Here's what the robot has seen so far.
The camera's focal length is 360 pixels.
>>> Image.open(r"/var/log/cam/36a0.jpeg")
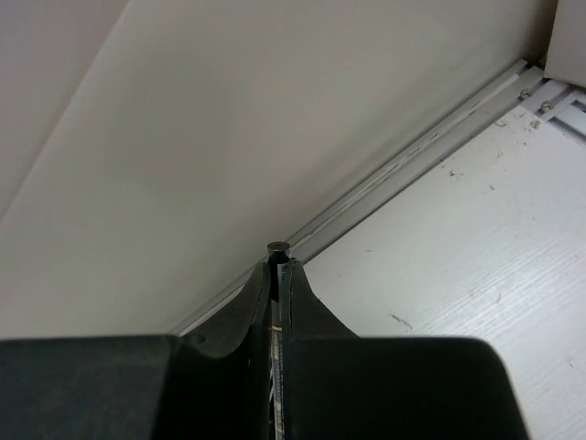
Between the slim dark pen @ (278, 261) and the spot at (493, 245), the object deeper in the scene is the spot at (493, 245).
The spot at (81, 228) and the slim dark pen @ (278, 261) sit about 254 mm from each other.
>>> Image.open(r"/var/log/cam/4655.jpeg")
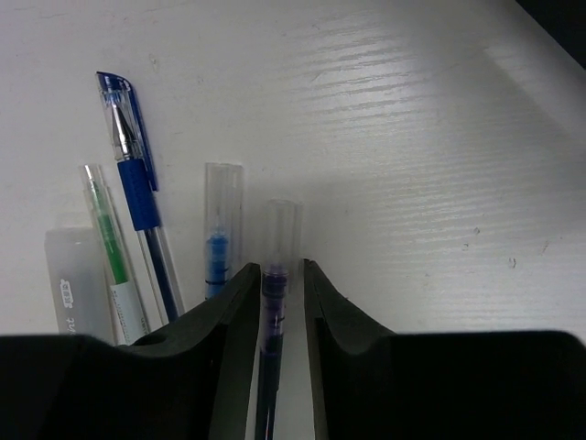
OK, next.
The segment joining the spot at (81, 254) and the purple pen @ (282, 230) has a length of 92 mm.
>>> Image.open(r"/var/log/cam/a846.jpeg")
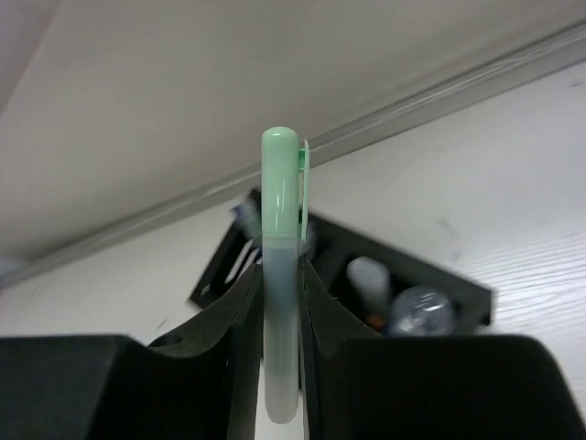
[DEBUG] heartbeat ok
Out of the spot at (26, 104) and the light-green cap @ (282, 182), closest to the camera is the light-green cap @ (282, 182).
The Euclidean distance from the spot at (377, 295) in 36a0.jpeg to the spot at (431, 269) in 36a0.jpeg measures 65 mm.
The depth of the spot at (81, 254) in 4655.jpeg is 162 mm.
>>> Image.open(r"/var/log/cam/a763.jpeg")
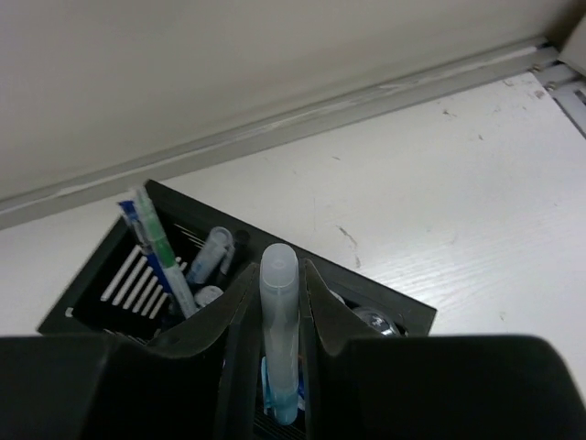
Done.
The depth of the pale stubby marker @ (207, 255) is 200 mm.
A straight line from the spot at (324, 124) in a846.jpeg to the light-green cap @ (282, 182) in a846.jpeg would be 335 mm long.
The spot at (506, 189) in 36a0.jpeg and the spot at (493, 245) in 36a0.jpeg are 66 mm apart.
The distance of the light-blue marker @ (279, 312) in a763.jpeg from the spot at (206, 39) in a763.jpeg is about 275 mm.
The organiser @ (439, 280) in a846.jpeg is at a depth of 206 mm.
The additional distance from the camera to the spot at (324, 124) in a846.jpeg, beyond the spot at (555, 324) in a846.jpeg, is 171 mm.
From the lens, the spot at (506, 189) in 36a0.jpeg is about 386 mm away.
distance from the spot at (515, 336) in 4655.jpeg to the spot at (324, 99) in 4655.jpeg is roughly 124 mm
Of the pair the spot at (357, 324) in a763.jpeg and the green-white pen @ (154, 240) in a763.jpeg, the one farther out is the green-white pen @ (154, 240) in a763.jpeg.
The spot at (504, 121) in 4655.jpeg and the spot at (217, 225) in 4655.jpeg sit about 120 mm from each other.
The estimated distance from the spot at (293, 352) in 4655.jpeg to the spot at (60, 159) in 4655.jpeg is 136 mm.
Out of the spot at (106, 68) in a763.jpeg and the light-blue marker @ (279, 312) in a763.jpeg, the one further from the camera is the spot at (106, 68) in a763.jpeg.
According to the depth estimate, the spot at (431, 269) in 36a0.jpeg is 387 mm from the camera.
